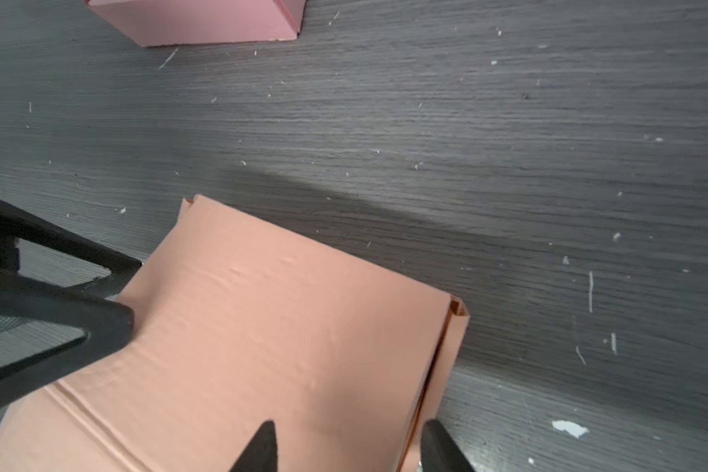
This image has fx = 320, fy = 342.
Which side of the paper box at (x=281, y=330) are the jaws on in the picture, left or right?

Right.

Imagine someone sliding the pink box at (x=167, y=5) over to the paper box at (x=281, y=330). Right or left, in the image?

Right.

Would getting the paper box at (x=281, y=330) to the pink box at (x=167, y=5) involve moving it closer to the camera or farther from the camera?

Farther.

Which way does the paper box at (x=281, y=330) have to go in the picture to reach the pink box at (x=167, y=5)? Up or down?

Up.

